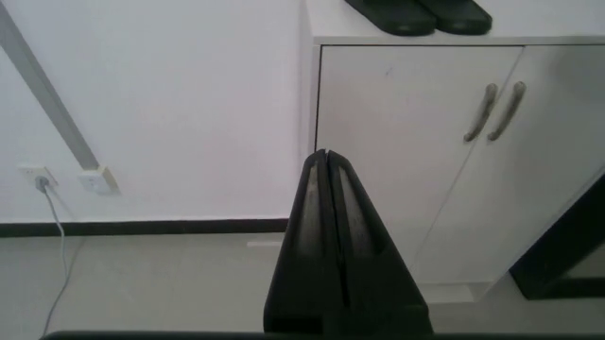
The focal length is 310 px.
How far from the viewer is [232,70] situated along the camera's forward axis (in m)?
0.61

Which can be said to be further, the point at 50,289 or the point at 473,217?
the point at 50,289

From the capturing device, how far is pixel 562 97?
395mm

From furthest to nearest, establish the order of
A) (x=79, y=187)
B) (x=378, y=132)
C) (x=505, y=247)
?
(x=79, y=187), (x=505, y=247), (x=378, y=132)

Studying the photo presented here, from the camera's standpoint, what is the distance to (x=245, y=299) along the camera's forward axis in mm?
828

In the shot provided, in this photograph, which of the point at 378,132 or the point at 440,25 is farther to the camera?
the point at 378,132

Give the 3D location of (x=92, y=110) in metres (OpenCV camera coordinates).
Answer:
(-0.444, -0.139, 0.652)

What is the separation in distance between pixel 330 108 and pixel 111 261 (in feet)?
2.76

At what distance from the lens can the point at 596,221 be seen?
0.64 metres

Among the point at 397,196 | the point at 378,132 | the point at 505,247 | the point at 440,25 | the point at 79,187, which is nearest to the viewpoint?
the point at 440,25

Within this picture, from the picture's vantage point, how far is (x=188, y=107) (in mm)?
659

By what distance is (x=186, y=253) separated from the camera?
2.979 ft

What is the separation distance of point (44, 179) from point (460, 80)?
94.4 centimetres

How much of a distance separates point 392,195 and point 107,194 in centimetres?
74.2

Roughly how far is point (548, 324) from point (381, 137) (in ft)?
2.69

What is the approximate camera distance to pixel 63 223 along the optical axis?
0.89m

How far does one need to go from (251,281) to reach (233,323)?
0.380 ft

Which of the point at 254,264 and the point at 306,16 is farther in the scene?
the point at 254,264

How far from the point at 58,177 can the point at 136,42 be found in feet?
1.48

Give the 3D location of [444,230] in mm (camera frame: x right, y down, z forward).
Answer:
(275, 105, 584)

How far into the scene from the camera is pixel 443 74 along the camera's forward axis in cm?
35.6

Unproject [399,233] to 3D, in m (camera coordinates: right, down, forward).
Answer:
(0.186, 0.109, 0.577)

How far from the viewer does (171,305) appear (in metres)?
0.81
